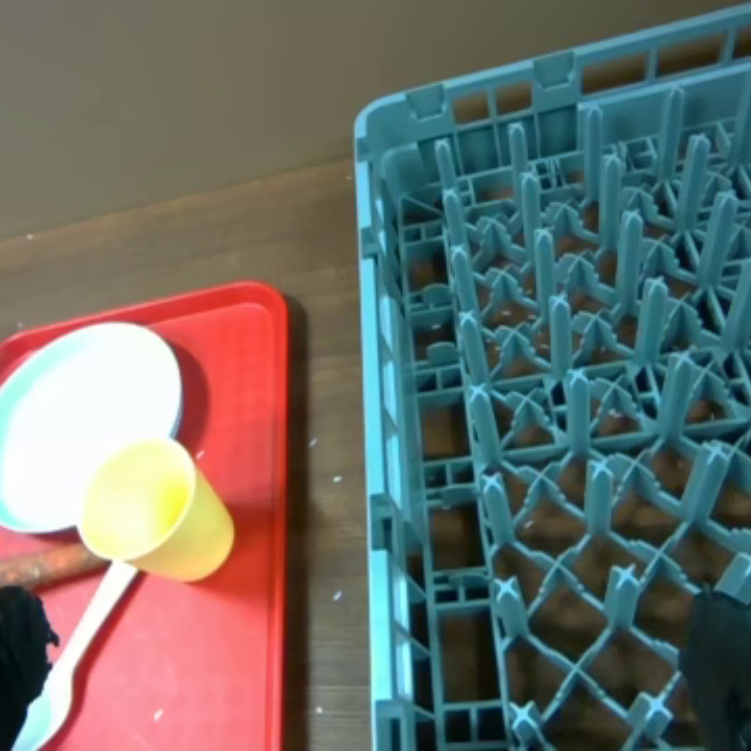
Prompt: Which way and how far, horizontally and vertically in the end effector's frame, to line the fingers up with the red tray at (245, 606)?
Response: The gripper should go 7.5 cm to the left and 24.2 cm down.

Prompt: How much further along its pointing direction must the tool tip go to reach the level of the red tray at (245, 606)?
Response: 25.8 cm more.

